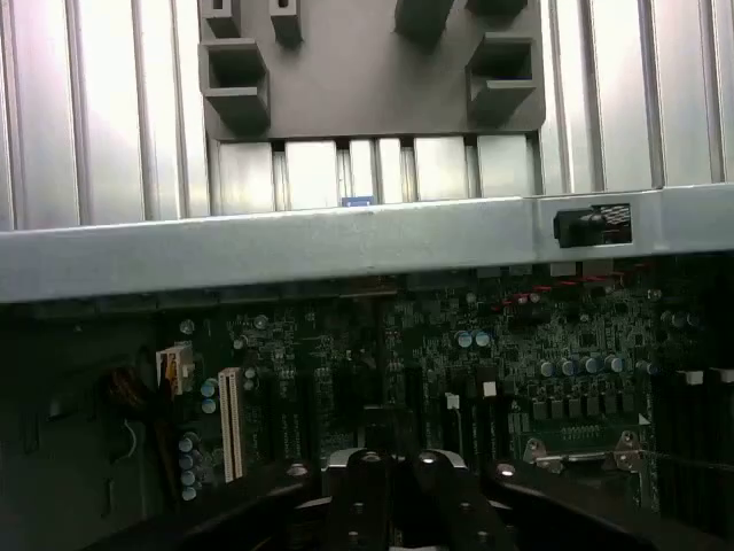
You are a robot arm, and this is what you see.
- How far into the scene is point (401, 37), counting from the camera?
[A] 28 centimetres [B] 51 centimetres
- [A]
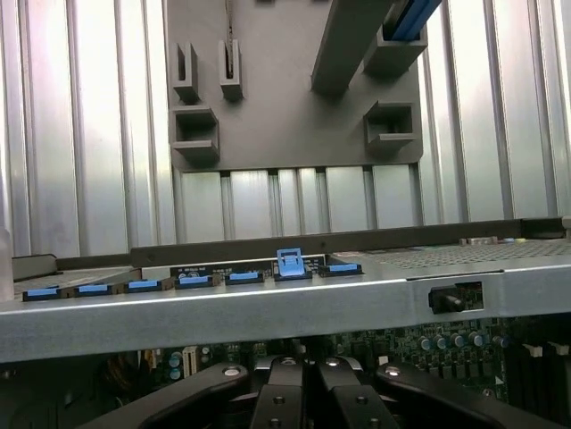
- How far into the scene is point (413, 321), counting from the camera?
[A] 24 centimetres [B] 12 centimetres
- [B]
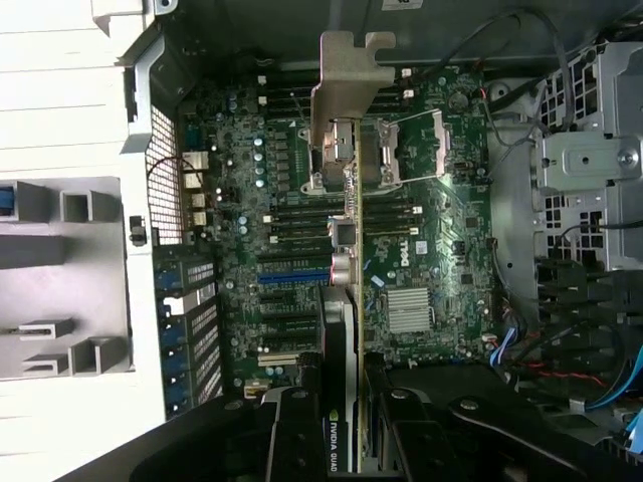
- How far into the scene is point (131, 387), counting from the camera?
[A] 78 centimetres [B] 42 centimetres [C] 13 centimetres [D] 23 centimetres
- [B]
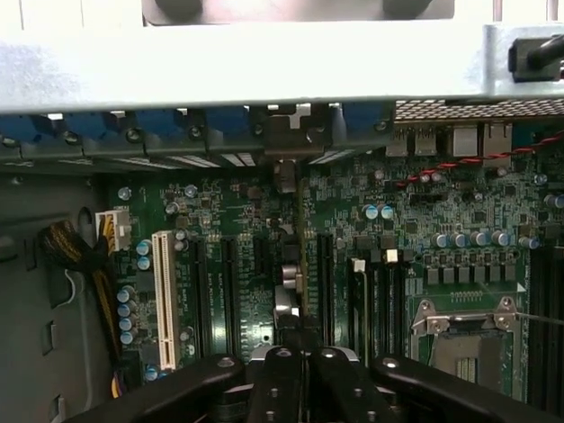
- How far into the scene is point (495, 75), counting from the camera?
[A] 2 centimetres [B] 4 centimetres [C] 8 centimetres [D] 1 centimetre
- [C]
